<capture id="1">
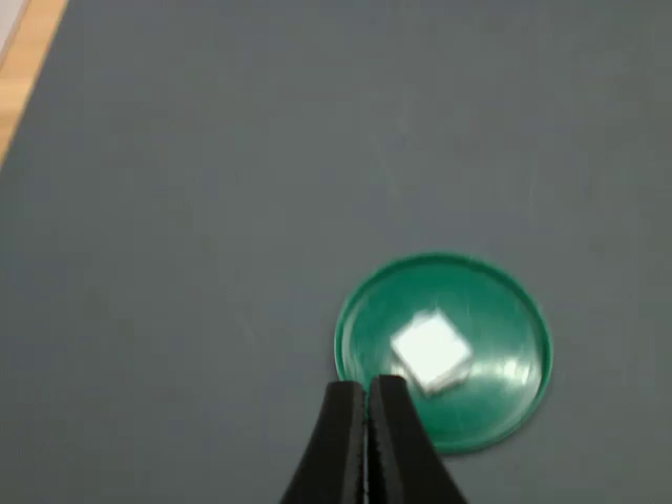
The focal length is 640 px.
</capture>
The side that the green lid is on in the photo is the right.
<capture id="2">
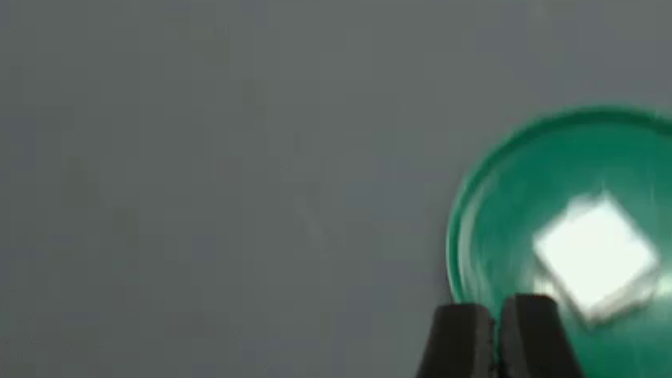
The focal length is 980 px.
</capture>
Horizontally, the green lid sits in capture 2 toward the right.
